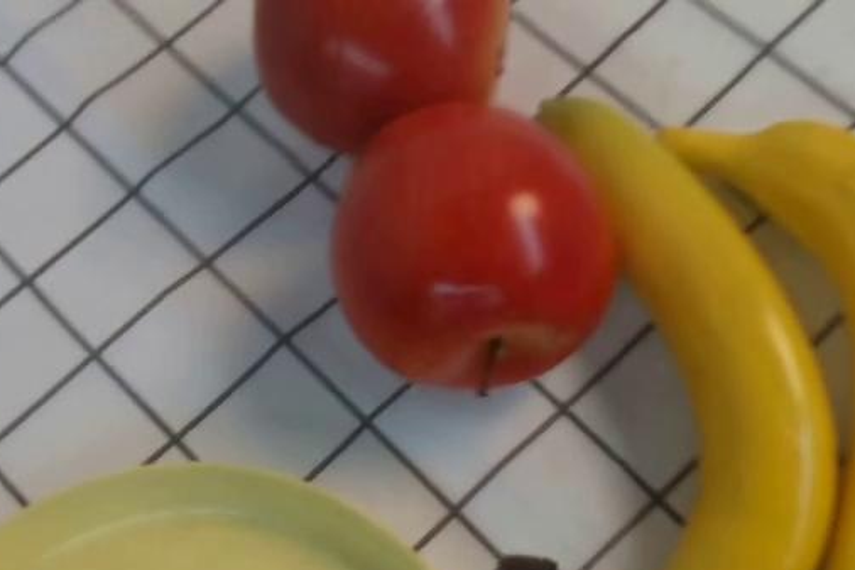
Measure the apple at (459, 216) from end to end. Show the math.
Actual size ≈ 7.9 cm
Opposite edges: (424, 109), (514, 381)
Size in pixels = √((514 - 424)² + (381 - 109)²) = 287 px
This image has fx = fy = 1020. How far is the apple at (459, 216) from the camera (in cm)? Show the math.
Distance = focal length · actual size / size in pixels = 1020 · 7.9 / 287 = 28.1 cm
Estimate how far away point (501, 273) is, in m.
0.258
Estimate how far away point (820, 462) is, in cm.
27.2
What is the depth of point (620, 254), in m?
0.304
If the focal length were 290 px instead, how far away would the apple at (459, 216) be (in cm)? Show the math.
Distance = focal length · actual size / size in pixels = 290 · 7.9 / 287 = 8.0 cm
